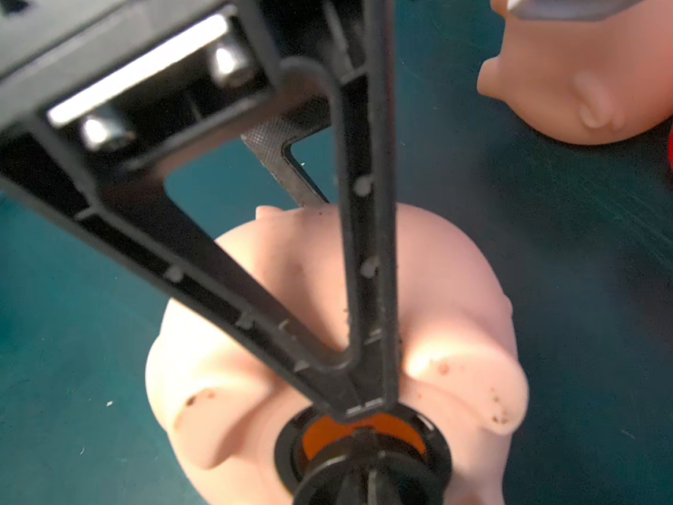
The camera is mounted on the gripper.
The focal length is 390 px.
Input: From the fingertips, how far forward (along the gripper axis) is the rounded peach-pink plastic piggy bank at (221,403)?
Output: 0.5 cm
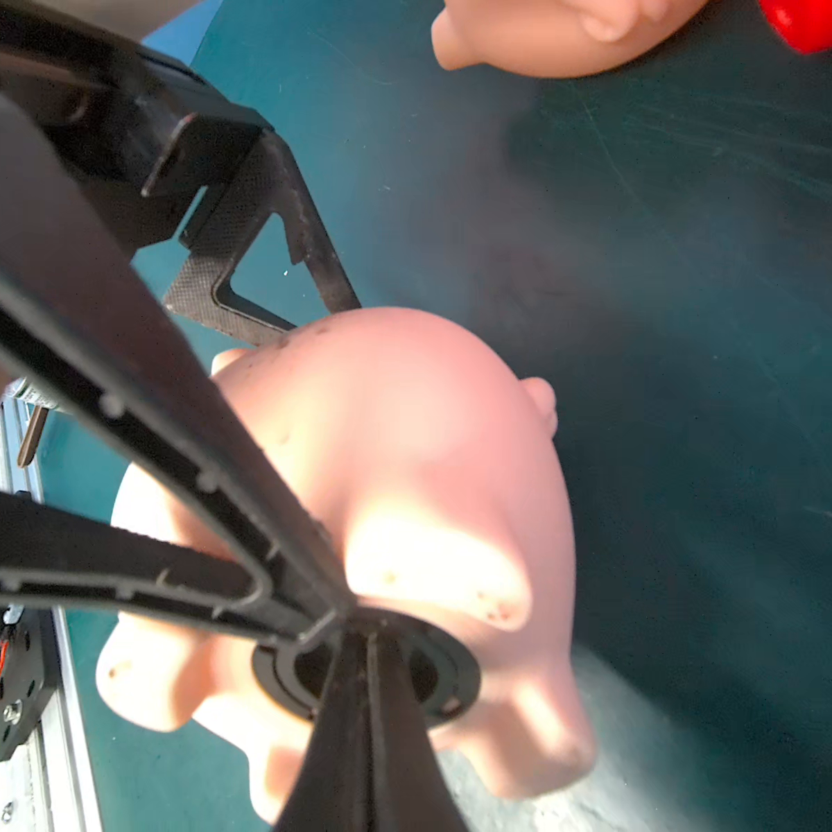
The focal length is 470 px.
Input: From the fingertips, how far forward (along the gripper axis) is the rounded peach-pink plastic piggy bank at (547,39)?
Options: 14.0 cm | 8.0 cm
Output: 14.0 cm
